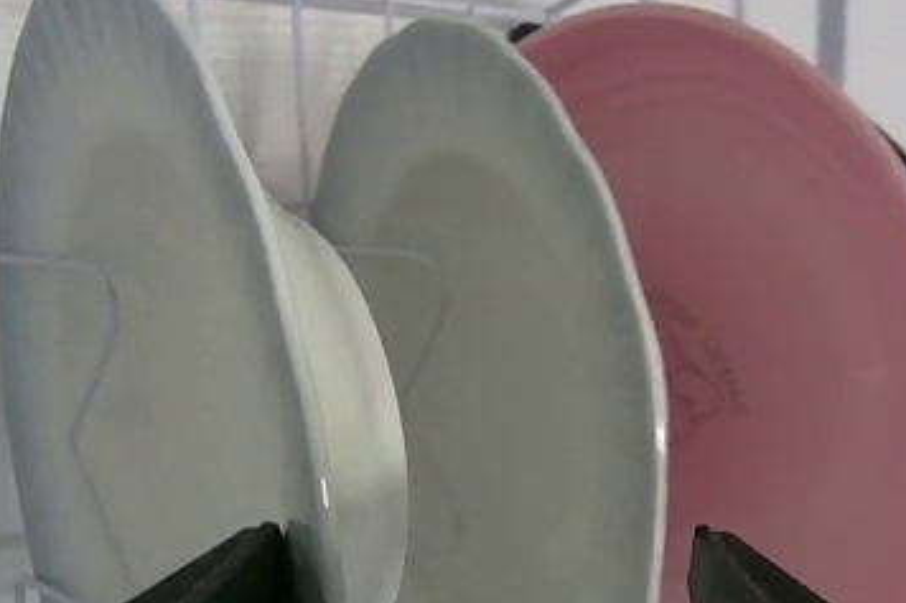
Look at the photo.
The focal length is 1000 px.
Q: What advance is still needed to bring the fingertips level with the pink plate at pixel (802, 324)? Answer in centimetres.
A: 8.2 centimetres
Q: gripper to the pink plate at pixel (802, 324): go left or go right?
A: right
